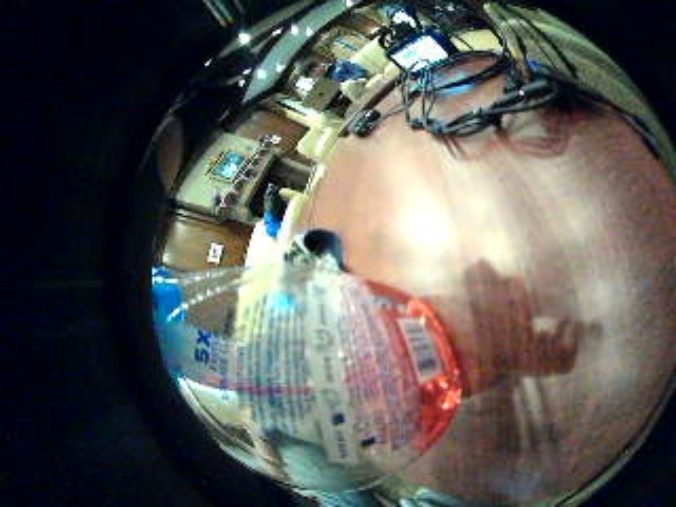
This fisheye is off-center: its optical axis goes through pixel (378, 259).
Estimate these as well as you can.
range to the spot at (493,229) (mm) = 95
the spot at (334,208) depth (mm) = 330
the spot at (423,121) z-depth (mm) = 148
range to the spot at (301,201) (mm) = 1379
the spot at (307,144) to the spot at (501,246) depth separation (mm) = 1269
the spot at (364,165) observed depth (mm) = 276
